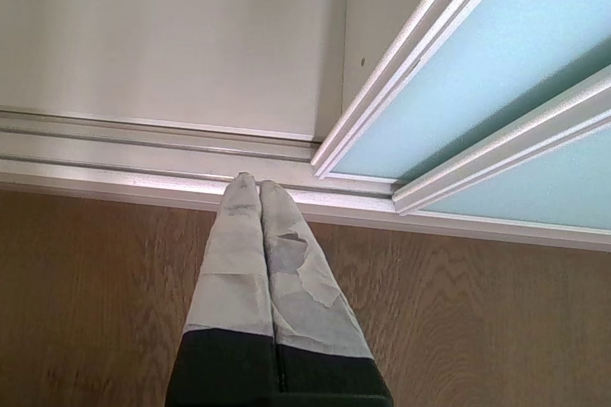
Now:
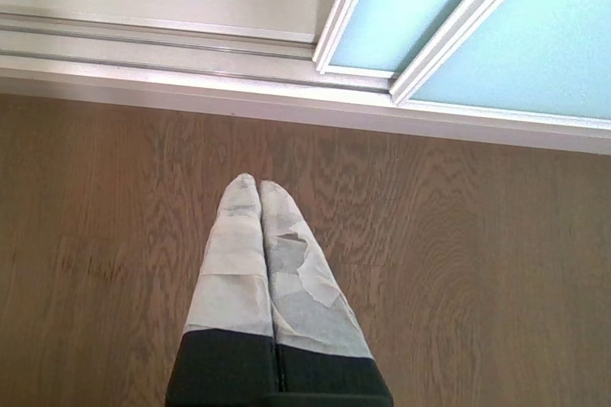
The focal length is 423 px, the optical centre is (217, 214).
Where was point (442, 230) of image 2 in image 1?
[447, 337]
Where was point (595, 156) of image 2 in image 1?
[608, 254]
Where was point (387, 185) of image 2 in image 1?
[389, 288]
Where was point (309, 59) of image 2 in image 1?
[307, 161]
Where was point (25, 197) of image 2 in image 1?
[9, 303]
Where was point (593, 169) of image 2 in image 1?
[606, 269]
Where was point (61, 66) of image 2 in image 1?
[47, 170]
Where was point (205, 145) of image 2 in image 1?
[198, 246]
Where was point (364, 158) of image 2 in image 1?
[365, 259]
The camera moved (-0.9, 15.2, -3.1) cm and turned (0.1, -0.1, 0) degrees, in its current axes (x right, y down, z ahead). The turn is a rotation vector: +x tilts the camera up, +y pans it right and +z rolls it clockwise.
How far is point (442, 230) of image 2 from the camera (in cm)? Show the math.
Same point in image 1: (447, 337)
Lens distortion: small
With the camera's turn undone = (447, 337) rotated by (-0.1, 0.1, 0) degrees = (448, 338)
Disparity in y = 338 - 230 = 108 px
Pixels from centre = 338 - 214 = 124 px
Depth = (focal length * move down - pixels from centre * move ahead) / disparity = (423 * 15.2 - 124 * (-3.1)) / 108 = (6429.6 - (-384.4)) / 108 = 6814 / 108 = 63.1 cm
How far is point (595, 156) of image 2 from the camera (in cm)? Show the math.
Same point in image 1: (608, 254)
Lens distortion: small
With the camera's turn undone = (608, 254) rotated by (-0.1, 0.1, 0) degrees = (609, 255)
Disparity in y = 255 - 156 = 99 px
Pixels from centre = 255 - 214 = 41 px
Depth = (focal length * move down - pixels from centre * move ahead) / disparity = (423 * 15.2 - 41 * (-3.1)) / 99 = (6429.6 - (-127.1)) / 99 = 6556.7 / 99 = 66.2 cm
